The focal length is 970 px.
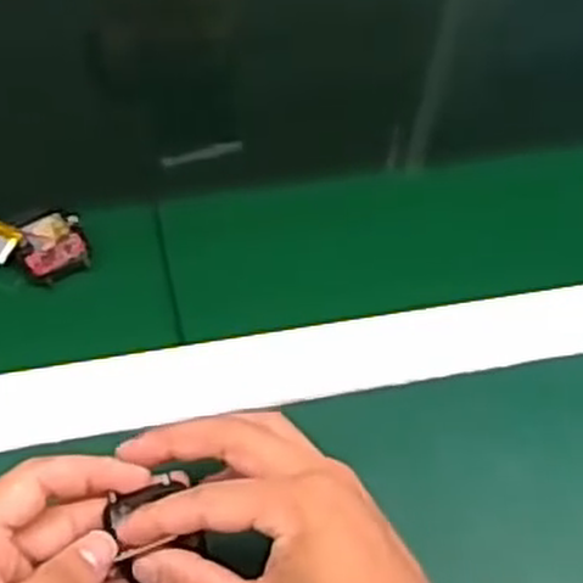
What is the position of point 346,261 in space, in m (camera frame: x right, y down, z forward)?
(0.048, -0.026, 0.852)

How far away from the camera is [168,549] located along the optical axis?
370mm

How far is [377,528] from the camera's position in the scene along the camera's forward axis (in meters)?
0.357

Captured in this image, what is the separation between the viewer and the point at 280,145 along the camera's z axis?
1.132 meters

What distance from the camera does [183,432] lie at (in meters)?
0.388

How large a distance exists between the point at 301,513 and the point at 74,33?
0.855m

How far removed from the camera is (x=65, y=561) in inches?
14.47

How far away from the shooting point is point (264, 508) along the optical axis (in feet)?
1.154

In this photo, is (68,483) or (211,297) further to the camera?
(211,297)

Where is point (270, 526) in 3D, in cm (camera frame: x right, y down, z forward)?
(-0.8, 8.6, 35.0)

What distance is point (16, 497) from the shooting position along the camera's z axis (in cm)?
36.3

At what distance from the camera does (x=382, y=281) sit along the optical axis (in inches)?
33.05

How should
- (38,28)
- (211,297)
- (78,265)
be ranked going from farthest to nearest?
(38,28), (211,297), (78,265)

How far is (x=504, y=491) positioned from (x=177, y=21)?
77.3cm

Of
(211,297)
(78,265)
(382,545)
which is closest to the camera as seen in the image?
(382,545)

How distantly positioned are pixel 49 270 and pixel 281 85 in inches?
26.06

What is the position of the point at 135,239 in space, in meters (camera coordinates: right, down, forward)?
(-0.083, -0.028, 0.518)

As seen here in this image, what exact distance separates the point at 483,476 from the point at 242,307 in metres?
0.442

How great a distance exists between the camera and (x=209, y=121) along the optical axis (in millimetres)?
1126

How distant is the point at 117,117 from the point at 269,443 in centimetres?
80.6

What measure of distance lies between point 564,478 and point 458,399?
6.3 cm

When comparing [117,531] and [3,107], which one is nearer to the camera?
[117,531]
